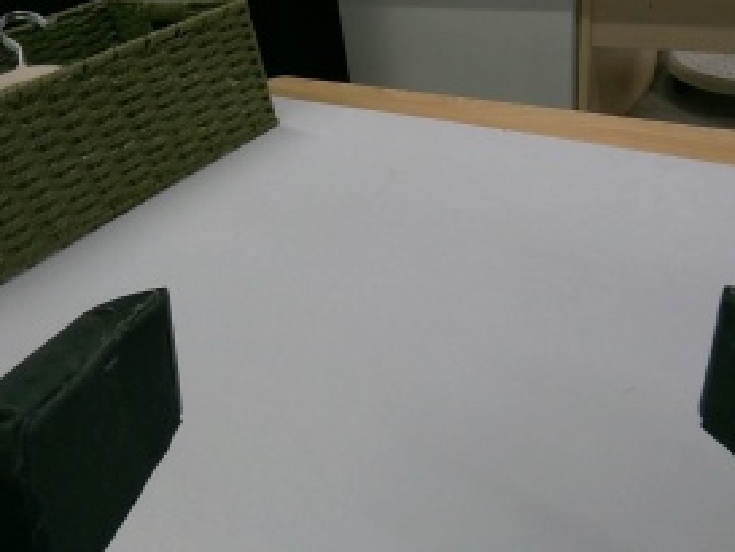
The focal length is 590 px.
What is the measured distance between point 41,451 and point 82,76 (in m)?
0.450

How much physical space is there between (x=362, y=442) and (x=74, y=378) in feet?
0.693

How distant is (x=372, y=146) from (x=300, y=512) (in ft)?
1.123

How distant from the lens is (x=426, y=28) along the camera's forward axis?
156.3 centimetres

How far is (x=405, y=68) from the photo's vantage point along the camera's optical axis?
1660 mm

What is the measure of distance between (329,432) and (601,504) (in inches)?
4.77

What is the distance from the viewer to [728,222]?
13.43 inches

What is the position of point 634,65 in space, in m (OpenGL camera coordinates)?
(0.794, 0.625, -1.705)

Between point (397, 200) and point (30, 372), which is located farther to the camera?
point (397, 200)

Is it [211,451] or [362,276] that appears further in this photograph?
[362,276]

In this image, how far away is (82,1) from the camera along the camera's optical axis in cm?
108.5

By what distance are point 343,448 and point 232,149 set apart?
369 mm

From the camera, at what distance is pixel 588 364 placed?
277 mm

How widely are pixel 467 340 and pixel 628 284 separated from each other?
0.314 ft

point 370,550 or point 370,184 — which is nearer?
point 370,550

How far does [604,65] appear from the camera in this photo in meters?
1.527

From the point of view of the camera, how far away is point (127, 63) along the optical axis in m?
0.462

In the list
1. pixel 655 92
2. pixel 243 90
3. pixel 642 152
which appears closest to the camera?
pixel 642 152

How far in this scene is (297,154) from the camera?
0.529m

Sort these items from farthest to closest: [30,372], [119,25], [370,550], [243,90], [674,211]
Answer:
[119,25] → [243,90] → [674,211] → [370,550] → [30,372]

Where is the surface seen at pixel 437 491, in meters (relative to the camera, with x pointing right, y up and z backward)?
(0.029, -0.089, -0.241)

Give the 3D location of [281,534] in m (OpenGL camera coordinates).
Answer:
(-0.035, -0.105, -0.239)

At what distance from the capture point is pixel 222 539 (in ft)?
0.794
